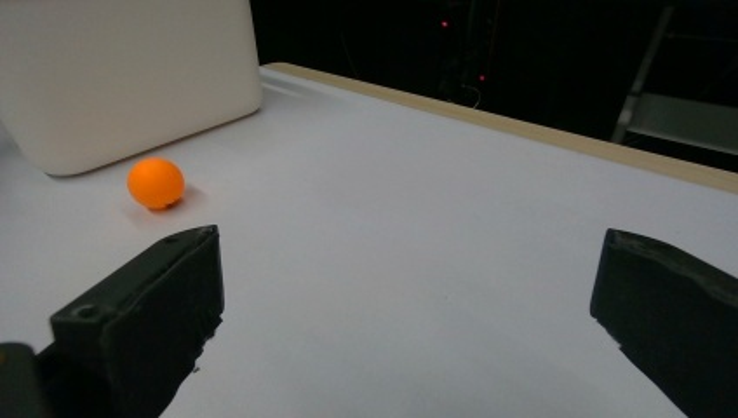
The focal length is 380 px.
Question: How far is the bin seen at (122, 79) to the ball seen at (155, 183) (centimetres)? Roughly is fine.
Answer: about 13 centimeters

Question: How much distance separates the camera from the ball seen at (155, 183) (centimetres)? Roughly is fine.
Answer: about 29 centimeters

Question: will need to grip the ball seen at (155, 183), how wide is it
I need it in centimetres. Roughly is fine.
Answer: about 4 centimeters

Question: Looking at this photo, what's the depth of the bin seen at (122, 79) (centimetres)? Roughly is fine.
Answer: about 34 centimeters

